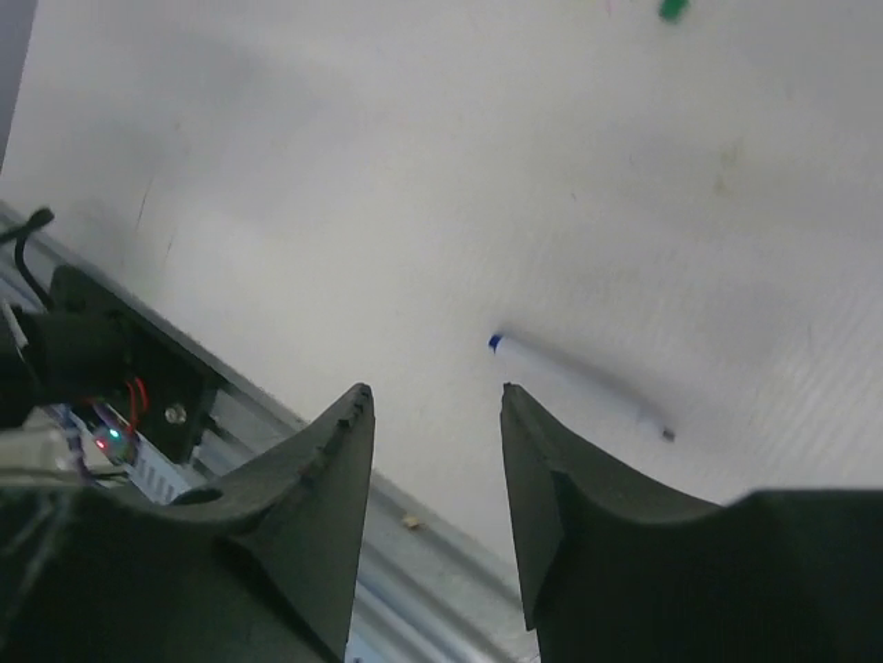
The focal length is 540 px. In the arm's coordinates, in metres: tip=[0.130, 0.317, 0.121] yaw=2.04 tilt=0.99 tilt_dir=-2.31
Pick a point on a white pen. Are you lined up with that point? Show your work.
White pen: pixel (599, 390)
Going straight down, the gripper lands at: (553, 378)
Error right in the picture ≈ 0.021 m
Error up in the picture ≈ -0.005 m
Picture right, in the arm's axes = (cos(yaw), sin(yaw)) = (cos(2.04), sin(2.04)) = (-0.452, 0.892)
Picture up, in the arm's axes = (-sin(yaw), cos(yaw)) = (-0.892, -0.452)
Move = error right · picture right + error up · picture up = 0.021 · (-0.452, 0.892) + (-0.005) · (-0.892, -0.452) = (-0.005, 0.021) m
New position = tip + move = (0.130, 0.317) + (-0.005, 0.021) = (0.125, 0.338) m
Length of the move = √((-0.005)² + 0.021²) = 0.022 m
Lined up (within 0.02 m)? 0.022 ≥ 0.02, so no
